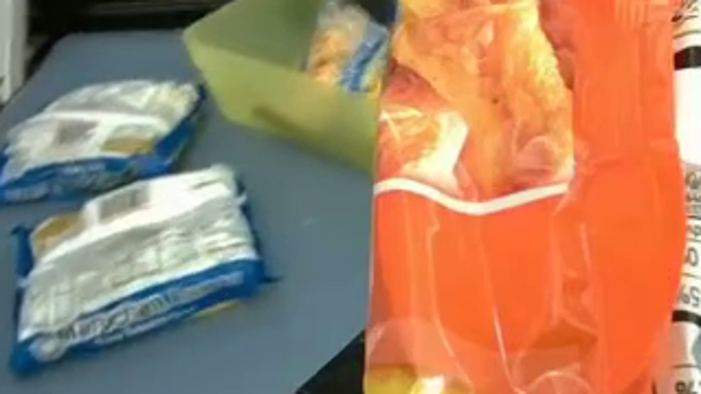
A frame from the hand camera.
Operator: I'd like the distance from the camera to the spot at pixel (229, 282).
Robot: 38.7 centimeters.
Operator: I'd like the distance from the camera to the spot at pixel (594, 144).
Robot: 7.1 centimeters.
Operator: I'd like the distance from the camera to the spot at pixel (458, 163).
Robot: 7.6 centimeters.
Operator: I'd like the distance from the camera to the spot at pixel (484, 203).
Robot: 7.3 centimeters.
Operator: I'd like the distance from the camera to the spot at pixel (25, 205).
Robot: 50.4 centimeters.
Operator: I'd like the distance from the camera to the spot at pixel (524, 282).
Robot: 6.8 centimeters.
